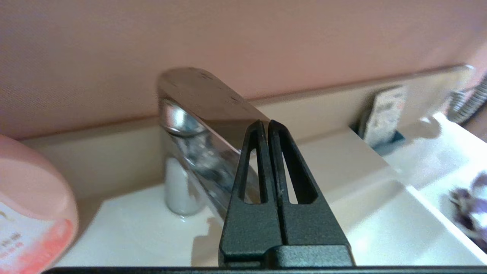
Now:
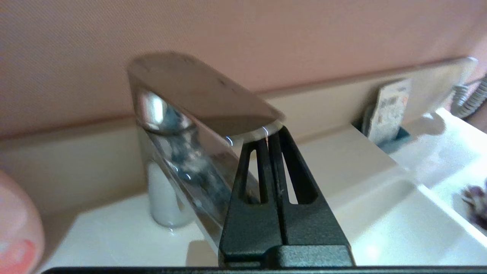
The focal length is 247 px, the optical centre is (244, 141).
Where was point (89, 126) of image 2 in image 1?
[116, 125]
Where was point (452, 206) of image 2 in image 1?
[438, 206]
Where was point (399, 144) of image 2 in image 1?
[394, 147]
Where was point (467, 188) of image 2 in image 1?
[455, 190]
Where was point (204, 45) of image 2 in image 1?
[217, 57]
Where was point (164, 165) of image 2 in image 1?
[184, 161]
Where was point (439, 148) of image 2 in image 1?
[434, 151]
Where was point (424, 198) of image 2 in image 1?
[412, 198]
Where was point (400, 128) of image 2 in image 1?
[396, 131]
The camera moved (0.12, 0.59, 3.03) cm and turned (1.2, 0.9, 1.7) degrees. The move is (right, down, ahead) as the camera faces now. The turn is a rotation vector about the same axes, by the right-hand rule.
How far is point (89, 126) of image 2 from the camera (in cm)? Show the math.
Same point in image 1: (116, 125)
Lens distortion: small
Corrected for the turn = (116, 125) rotated by (-1.2, -0.9, -1.7) degrees = (111, 134)
Shift in x = 111 - 89 = 22 px
Pixels from centre = 111 - 244 = -133 px
Depth = (focal length * move right - pixels from centre * move ahead) / shift = (247 * 0.12 - (-133) * 3.03) / 22 = (29.64 - (-402.99)) / 22 = 432.63 / 22 = 19.7 cm
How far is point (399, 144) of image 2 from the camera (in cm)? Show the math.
Same point in image 1: (394, 147)
Lens distortion: small
Corrected for the turn = (394, 147) rotated by (-1.2, -0.9, -1.7) degrees = (389, 148)
Shift in x = 389 - 399 = -10 px
Pixels from centre = 389 - 244 = 145 px
Depth = (focal length * move right - pixels from centre * move ahead) / shift = (247 * 0.12 - 145 * 3.03) / (-10) = (29.64 - 439.35) / (-10) = -409.71 / (-10) = 41.0 cm
